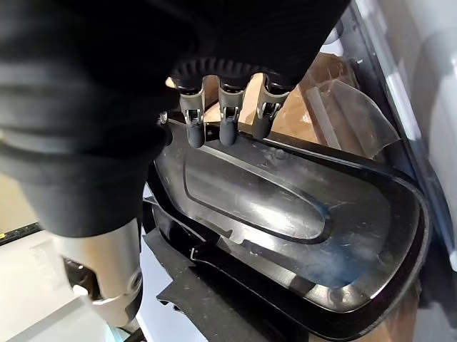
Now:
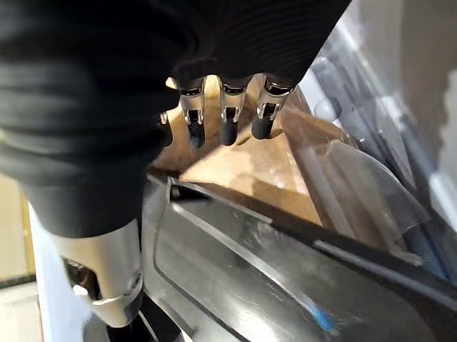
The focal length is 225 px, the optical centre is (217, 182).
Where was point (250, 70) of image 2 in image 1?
on the gripper
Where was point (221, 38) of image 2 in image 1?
on the gripper
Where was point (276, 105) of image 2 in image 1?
on the gripper
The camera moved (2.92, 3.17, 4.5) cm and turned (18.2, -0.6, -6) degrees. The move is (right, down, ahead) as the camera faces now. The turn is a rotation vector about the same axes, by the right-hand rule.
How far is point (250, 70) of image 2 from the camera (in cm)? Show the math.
In image 1: it moves with the camera, so can't triangulate
Estimated depth ≈ 8.0 cm
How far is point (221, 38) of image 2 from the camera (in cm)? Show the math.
In image 1: it moves with the camera, so can't triangulate
Estimated depth ≈ 6.2 cm
